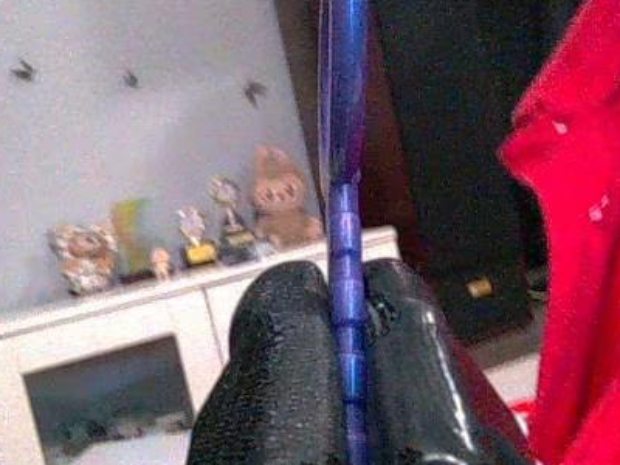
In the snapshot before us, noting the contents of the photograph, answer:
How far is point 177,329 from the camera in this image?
0.997m

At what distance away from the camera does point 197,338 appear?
3.303ft

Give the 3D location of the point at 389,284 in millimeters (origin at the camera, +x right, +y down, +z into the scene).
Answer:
(11, 7, 84)

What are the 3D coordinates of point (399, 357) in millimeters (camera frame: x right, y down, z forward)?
(10, 14, 69)

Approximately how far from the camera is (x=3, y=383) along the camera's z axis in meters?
0.899

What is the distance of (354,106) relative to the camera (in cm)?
8.9

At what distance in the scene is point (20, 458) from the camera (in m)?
0.902

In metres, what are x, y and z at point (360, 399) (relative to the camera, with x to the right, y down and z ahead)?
(0.006, 0.019, 0.071)

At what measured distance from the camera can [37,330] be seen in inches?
36.18

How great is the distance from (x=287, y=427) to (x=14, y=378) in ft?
3.188

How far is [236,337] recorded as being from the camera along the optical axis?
7.8 cm

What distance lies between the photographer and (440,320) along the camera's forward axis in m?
0.077

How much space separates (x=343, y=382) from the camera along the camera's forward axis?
0.070 meters
